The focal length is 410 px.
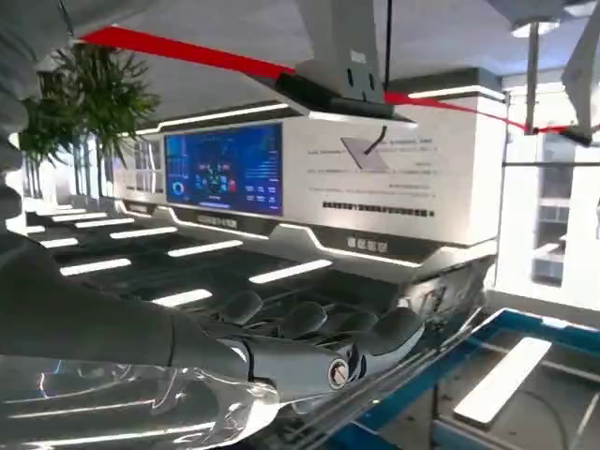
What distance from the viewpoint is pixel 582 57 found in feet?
10.096

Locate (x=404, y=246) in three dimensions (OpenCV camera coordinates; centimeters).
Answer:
(142.3, 28.8, 556.0)

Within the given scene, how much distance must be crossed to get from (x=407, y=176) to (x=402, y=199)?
31.0 centimetres

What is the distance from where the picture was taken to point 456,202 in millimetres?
5113

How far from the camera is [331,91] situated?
3.750 ft

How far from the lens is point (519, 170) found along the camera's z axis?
16.832 feet

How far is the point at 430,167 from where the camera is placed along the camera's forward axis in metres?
5.316

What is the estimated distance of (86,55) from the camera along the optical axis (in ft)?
8.116

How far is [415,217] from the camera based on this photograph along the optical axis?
546.7 cm

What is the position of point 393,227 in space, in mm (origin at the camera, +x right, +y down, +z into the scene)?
(1295, 33, 5672)

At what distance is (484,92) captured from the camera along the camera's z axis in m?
4.978

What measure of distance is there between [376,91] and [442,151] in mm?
4328

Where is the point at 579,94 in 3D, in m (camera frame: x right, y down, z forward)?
(2.112, -0.989, 3.080)

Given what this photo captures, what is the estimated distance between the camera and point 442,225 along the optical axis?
17.191 ft

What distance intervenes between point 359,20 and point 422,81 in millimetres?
4487

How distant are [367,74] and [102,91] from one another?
6.330 ft
